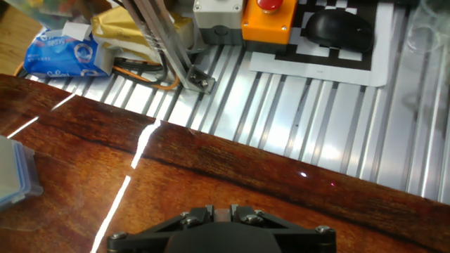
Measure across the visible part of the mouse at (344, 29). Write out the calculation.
True span ~ 10.6 cm
Edge pixels: (306, 23), (373, 35)
Apparent span = sqrt((373 - 306)**2 + (35 - 23)**2) = 68 px
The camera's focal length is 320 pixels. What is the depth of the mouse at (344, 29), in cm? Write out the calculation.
Depth = focal length * true span / apparent span = 320 * 10.6 / 68 = 49.9 cm
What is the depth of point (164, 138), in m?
0.501
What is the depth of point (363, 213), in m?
0.422
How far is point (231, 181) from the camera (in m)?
0.461
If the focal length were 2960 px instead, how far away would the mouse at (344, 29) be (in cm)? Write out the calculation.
Depth = focal length * true span / apparent span = 2960 * 10.6 / 68 = 461.4 cm
